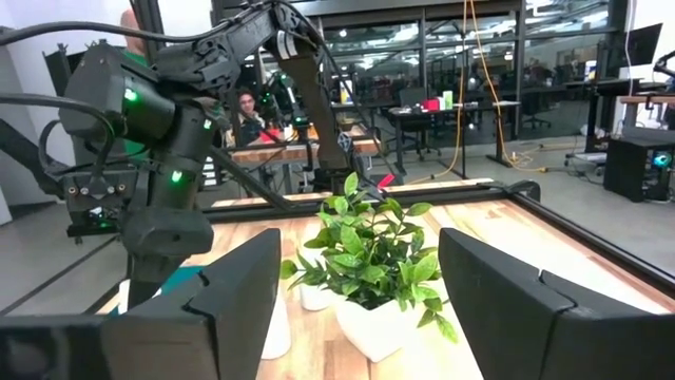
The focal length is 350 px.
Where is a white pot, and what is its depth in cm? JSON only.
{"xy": [378, 328], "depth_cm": 31.7}
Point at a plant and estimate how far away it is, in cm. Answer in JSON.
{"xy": [375, 270], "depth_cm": 29.9}
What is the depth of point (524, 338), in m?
0.068
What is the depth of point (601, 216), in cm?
267.1
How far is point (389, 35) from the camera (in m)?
4.019
